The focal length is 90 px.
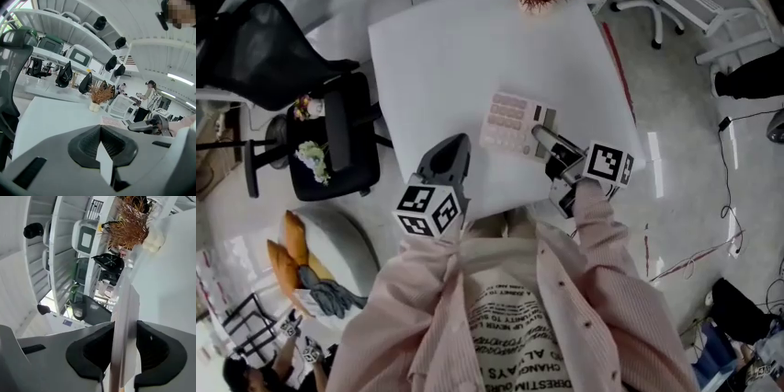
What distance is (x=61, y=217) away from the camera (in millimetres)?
634

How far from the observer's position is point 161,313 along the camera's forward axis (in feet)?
0.660

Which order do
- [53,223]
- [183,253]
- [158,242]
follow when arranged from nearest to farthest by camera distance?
[183,253] < [158,242] < [53,223]

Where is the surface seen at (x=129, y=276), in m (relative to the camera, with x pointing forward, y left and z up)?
(0.870, -0.328, 0.184)

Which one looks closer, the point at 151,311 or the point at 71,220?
the point at 151,311

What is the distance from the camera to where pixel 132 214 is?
0.707ft

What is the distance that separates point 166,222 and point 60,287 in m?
1.341

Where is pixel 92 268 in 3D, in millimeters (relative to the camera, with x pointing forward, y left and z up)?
(787, 56, 223)

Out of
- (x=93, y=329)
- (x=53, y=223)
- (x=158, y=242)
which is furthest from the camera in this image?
(x=53, y=223)

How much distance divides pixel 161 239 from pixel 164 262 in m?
0.109

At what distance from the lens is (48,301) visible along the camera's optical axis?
218.84 inches

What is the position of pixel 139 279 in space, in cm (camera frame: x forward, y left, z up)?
(45.2, -23.2, 8.1)

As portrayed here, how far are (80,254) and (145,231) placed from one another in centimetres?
69.3

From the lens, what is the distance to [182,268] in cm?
14.4

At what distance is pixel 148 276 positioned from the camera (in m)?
0.343

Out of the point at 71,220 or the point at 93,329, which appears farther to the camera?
the point at 71,220

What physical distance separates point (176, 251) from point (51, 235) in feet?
3.052

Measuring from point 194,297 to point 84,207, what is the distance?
55.10 inches

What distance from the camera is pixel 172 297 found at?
0.560 feet

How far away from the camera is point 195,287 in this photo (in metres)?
0.104

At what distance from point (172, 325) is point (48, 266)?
127.4 cm

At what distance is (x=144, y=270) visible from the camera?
0.407m

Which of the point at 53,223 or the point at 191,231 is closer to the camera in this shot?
the point at 191,231
